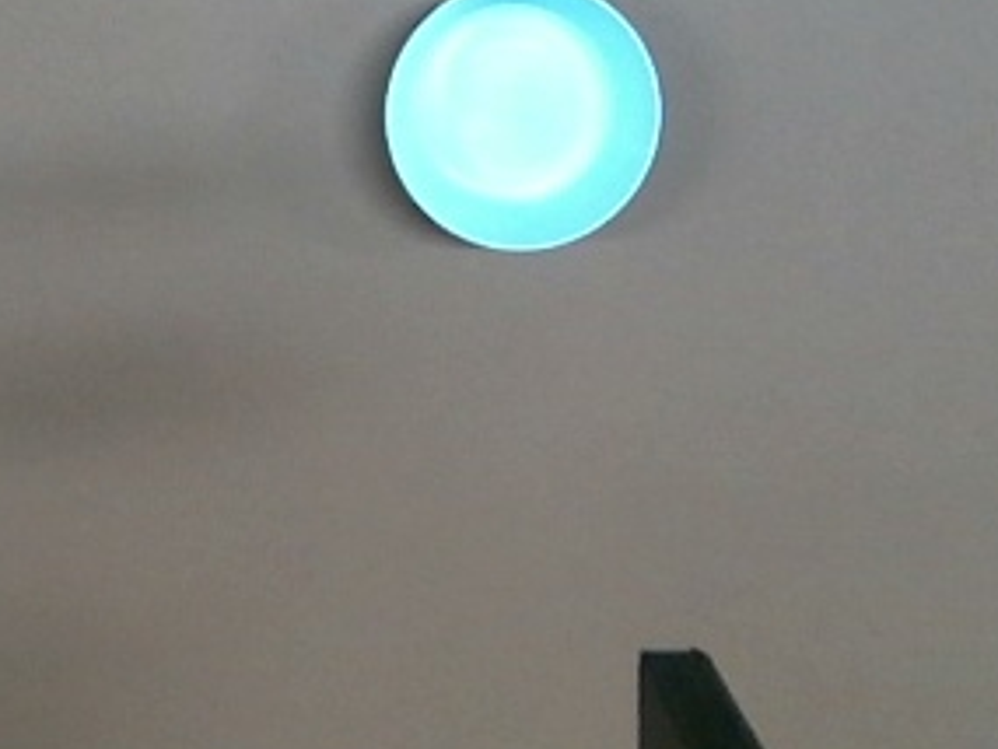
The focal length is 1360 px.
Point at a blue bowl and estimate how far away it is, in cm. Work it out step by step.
Pixel: (520, 99)
Edges: (386, 113), (660, 113)
Size in the image = 660 - 386 = 274 px
Physical size ≈ 12.2 cm
Depth = focal length · physical size / size in the image = 1360 · 12.2 / 274 = 60.6 cm
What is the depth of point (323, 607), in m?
0.681
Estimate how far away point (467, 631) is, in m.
0.682
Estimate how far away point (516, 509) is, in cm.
67.1
